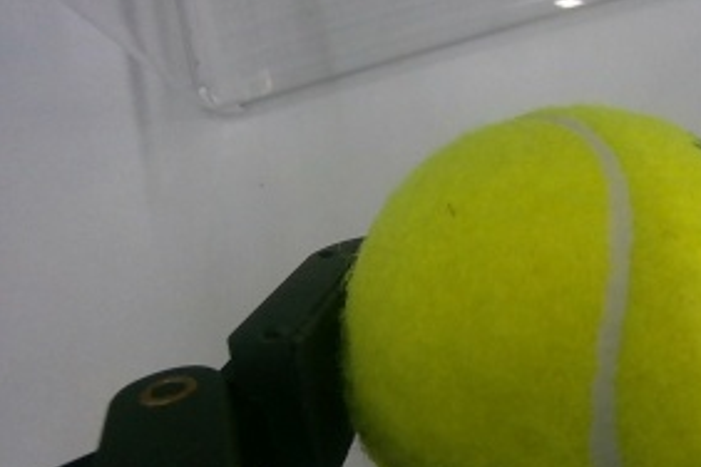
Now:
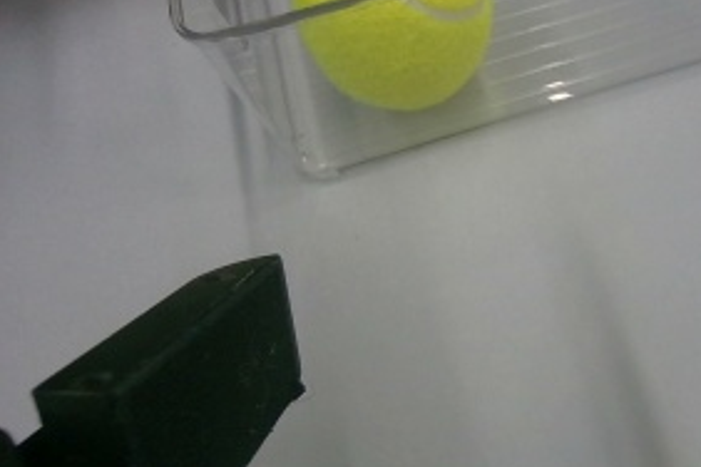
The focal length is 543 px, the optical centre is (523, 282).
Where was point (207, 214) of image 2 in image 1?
[99, 152]
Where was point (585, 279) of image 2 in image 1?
hidden
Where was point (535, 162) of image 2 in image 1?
[463, 102]
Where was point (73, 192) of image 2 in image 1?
out of view
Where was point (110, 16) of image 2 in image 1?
out of view
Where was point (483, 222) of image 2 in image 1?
[401, 171]
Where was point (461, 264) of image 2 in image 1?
[374, 218]
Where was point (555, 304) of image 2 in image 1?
hidden
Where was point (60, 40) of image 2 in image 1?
out of view
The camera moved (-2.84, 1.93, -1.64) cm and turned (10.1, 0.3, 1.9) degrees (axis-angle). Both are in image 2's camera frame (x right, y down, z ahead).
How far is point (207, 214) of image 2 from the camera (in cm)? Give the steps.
Match in image 1: (99, 152)
Lens distortion: small
Without the rotation = (99, 152) rotated by (-10.1, -0.3, -1.9) degrees = (102, 264)
Parallax in x = 102 - 207 = -105 px
Pixels from centre = 102 - 523 = -421 px
Depth = (focal length * move right - pixels from centre * move ahead) / parallax = (543 * (-2.84) - (-421) * (-1.64)) / (-105) = (-1542.12 - 690.44) / (-105) = -2232.56 / (-105) = 21.3 cm
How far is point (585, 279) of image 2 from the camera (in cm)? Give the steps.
Match in image 1: hidden, so can't triangulate
Depth: about 19.7 cm
